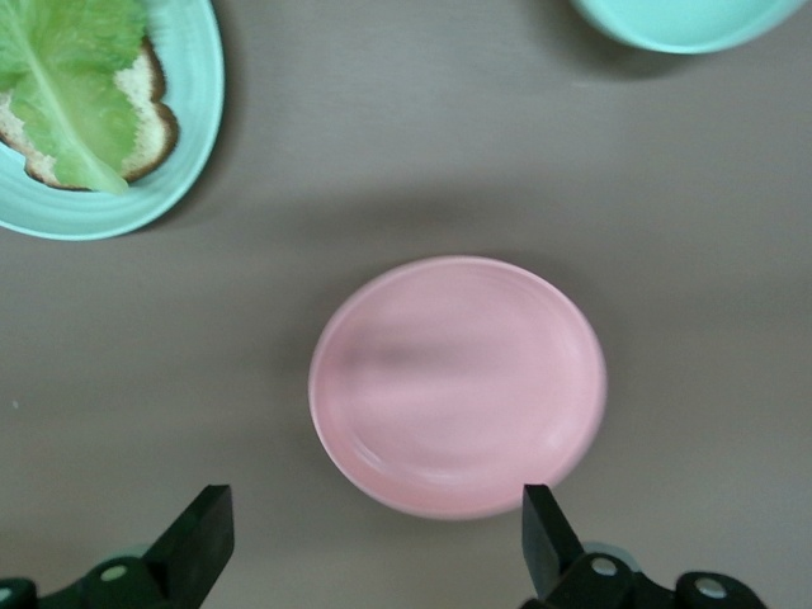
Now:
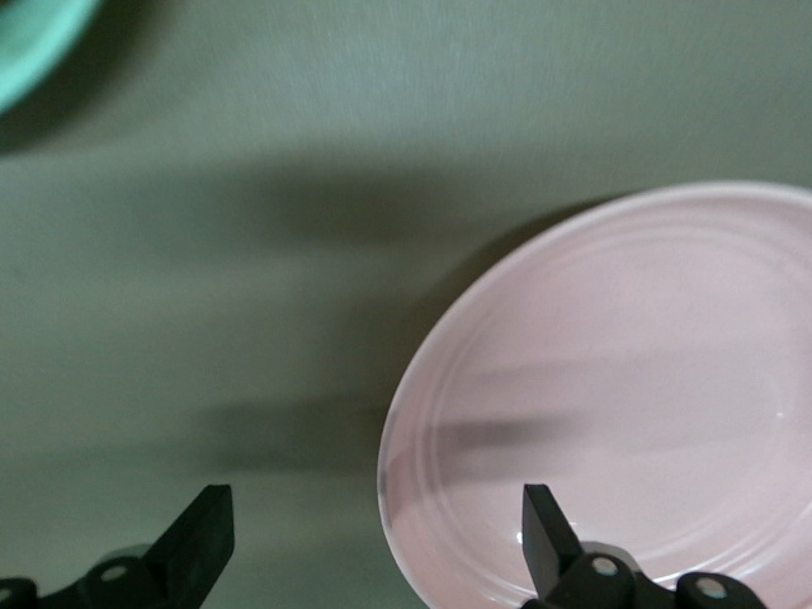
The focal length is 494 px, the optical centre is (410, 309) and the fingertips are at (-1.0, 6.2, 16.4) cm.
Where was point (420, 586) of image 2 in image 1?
[330, 450]
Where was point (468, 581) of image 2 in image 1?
[353, 449]
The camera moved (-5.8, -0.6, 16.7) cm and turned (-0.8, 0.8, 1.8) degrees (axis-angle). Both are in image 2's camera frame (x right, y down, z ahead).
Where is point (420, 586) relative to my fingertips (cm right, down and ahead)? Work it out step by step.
Match in image 1: (330, 450)
Lens distortion: small
With the camera's turn undone = (330, 450) rotated by (0.8, -0.8, -1.8) degrees = (328, 445)
Disparity in y = 445 - 586 = -141 px
Pixels from centre = 445 - 309 = 136 px
Depth = (focal length * move down - pixels from centre * move ahead) / disparity = (494 * (-0.6) - 136 * 16.7) / (-141) = (-296.4 - 2271.2) / (-141) = -2567.6 / (-141) = 18.2 cm
Right of the camera = (x - centre x) * depth / focal length = (420 - 410) * 18.2 / 494 = 0.4 cm
Down from the camera = (y - centre y) * depth / focal length = (586 - 309) * 18.2 / 494 = 10.2 cm
Offset = (right, down, depth) - fingertips = (0.4, 10.2, 18.2) - (-1.0, 6.2, 16.4) = (1.4, 4.0, 1.8) cm
If I closed now, would that point be between the fingertips? no
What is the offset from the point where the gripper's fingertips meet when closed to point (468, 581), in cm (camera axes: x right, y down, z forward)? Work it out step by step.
Match in image 1: (353, 449)
Lens distortion: small
With the camera's turn undone = (353, 449) rotated by (0.8, -0.8, -1.8) degrees = (351, 444)
Disparity in y = 444 - 581 = -137 px
Pixels from centre = 444 - 309 = 135 px
Depth = (focal length * move down - pixels from centre * move ahead) / disparity = (494 * (-0.6) - 135 * 16.7) / (-137) = (-296.4 - 2254.5) / (-137) = -2550.9 / (-137) = 18.6 cm
Right of the camera = (x - centre x) * depth / focal length = (468 - 410) * 18.6 / 494 = 2.2 cm
Down from the camera = (y - centre y) * depth / focal length = (581 - 309) * 18.6 / 494 = 10.2 cm
Offset = (right, down, depth) - fingertips = (2.2, 10.2, 18.6) - (-1.0, 6.2, 16.4) = (3.2, 4.0, 2.2) cm
If I closed now, would that point be between the fingertips? no
